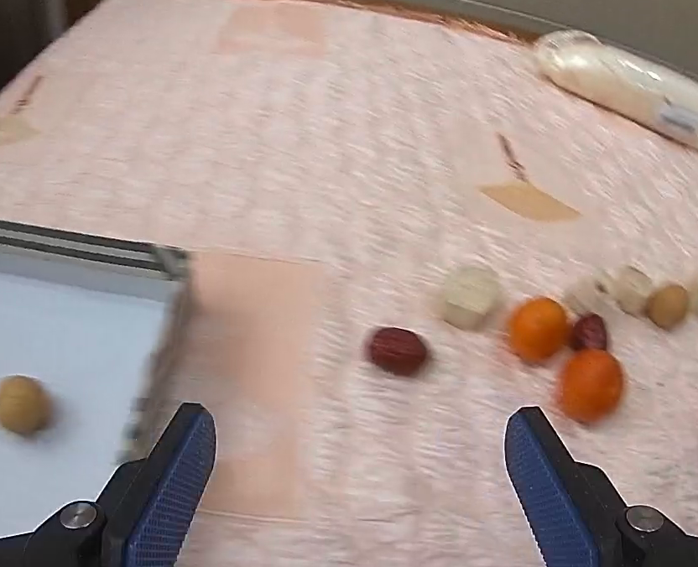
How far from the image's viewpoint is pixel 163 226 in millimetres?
265

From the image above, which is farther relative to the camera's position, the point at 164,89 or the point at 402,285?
the point at 164,89

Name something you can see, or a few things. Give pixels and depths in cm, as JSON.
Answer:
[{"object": "pink quilt", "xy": [365, 145], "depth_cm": 34.3}, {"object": "striped-walled tray", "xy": [63, 245], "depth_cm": 21.0}]

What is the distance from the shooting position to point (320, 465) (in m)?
0.194

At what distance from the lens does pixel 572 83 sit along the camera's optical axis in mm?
454

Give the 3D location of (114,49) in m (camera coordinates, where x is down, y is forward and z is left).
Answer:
(-0.212, 0.400, 0.213)

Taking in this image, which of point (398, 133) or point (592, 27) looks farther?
point (592, 27)

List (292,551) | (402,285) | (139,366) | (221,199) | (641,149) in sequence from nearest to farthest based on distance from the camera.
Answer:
(292,551) < (139,366) < (402,285) < (221,199) < (641,149)

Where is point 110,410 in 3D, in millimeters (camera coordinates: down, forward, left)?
(52, 191, 98)

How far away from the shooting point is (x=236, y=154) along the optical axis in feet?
1.036

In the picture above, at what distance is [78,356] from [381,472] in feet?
0.456

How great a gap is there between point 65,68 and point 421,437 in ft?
1.341

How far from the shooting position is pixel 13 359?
0.642ft

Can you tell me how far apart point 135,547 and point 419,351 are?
167 millimetres

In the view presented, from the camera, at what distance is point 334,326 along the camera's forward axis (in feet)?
0.787

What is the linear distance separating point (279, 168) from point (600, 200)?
9.32 inches

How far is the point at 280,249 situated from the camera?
0.267 metres

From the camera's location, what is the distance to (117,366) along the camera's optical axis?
0.205 meters
